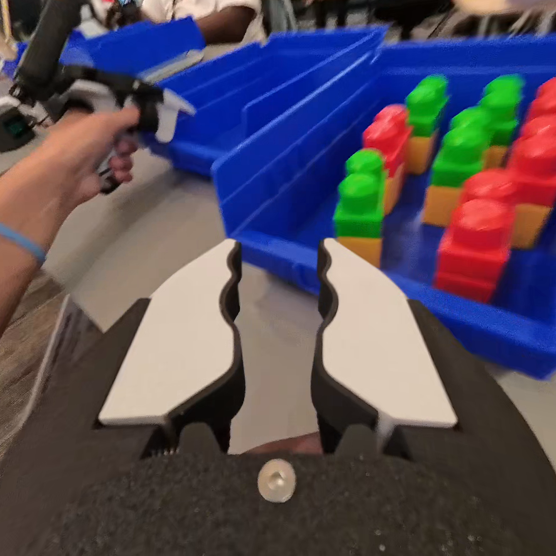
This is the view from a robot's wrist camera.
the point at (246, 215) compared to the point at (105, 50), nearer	The point at (246, 215)
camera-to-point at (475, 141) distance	214 millimetres
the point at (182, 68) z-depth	657 millimetres
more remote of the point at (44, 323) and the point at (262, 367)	The point at (44, 323)
